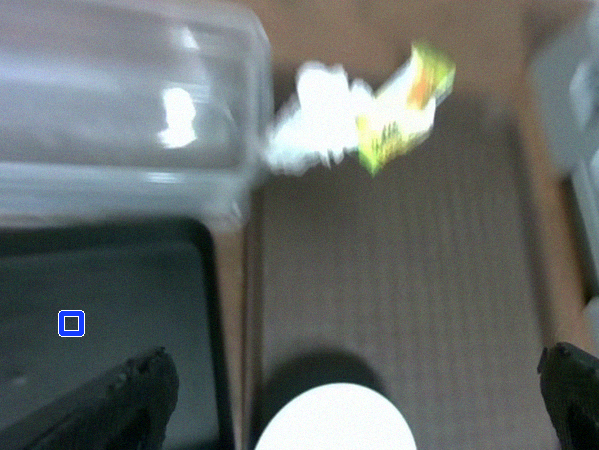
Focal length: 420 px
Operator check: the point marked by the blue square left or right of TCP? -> Left.
